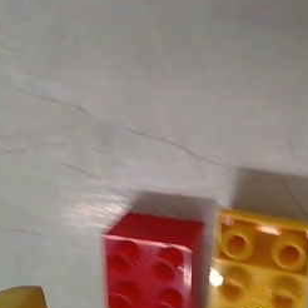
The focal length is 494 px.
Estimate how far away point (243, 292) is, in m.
0.154
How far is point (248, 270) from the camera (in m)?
0.155
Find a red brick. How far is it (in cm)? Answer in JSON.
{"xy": [154, 286], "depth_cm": 16.7}
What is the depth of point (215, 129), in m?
0.167
